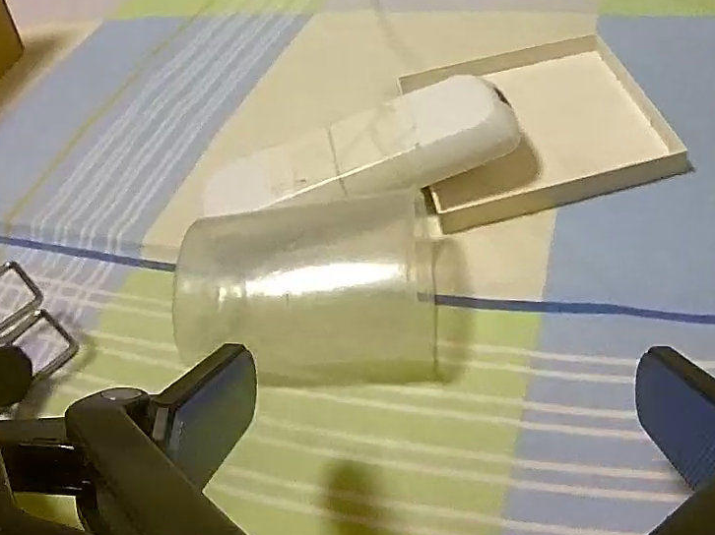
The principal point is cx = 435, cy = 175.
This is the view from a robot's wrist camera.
Prompt: Give me the signed offset of the translucent plastic cup from the camera along each of the axes x right, y down, z forward, in inches.
Response: [-1.2, 1.1, 7.7]

